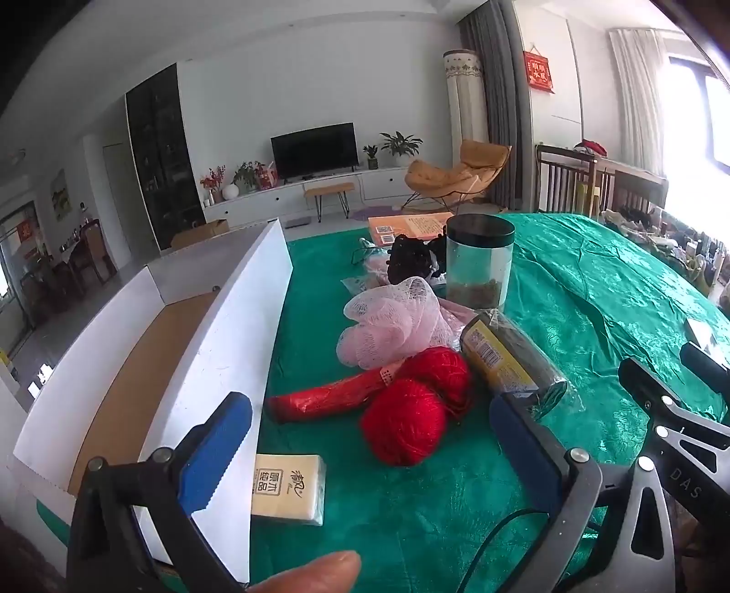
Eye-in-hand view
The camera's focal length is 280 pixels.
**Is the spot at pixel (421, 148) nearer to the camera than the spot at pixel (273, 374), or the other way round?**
spot at pixel (273, 374)

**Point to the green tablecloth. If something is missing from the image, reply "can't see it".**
(593, 296)

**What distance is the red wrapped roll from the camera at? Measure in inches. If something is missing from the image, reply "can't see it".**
9.7

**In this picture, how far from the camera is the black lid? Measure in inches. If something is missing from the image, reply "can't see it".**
11.6

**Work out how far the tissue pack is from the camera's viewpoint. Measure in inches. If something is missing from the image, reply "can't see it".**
6.9

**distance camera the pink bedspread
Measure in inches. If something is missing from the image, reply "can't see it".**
can't see it

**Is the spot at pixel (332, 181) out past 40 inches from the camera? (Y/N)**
Y

